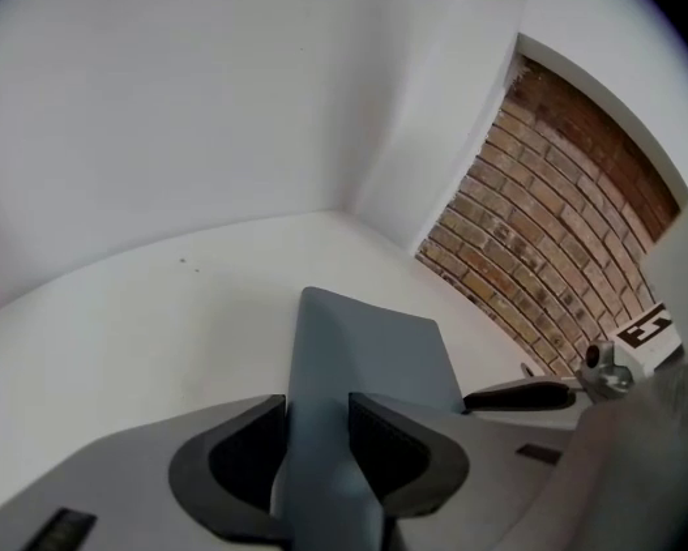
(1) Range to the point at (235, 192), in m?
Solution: 0.200 metres
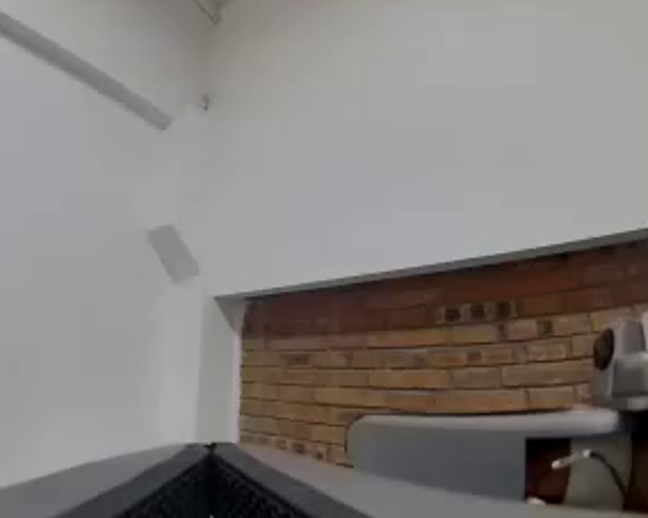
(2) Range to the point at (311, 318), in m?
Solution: 1.199 metres
